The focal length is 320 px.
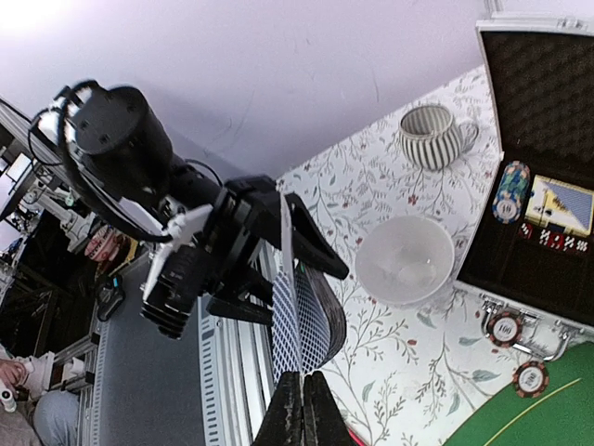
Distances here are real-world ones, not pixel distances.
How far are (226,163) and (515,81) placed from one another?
0.589 m

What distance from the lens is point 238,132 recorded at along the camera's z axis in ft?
2.150

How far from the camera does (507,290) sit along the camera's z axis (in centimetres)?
28.3

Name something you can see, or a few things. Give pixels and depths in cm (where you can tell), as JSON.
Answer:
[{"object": "striped mug", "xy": [432, 136]}, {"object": "white bowl", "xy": [406, 261], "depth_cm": 38.9}]

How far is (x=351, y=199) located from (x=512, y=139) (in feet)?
0.911

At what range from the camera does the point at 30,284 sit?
2.675 meters

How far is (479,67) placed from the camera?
57.7 centimetres

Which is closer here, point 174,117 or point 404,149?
point 404,149

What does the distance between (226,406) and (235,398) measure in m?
0.020

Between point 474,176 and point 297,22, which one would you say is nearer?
point 474,176

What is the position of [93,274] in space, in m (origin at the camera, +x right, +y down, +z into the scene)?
(-0.664, 0.171, 0.868)

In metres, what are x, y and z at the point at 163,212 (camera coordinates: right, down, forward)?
(-0.107, -0.007, 0.237)

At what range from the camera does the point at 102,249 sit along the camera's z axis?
2.609 ft

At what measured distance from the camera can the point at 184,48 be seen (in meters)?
0.511

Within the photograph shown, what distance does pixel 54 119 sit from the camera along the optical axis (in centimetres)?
32.8

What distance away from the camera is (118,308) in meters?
0.705

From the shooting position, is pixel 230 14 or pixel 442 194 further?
pixel 230 14

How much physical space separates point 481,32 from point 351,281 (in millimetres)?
353
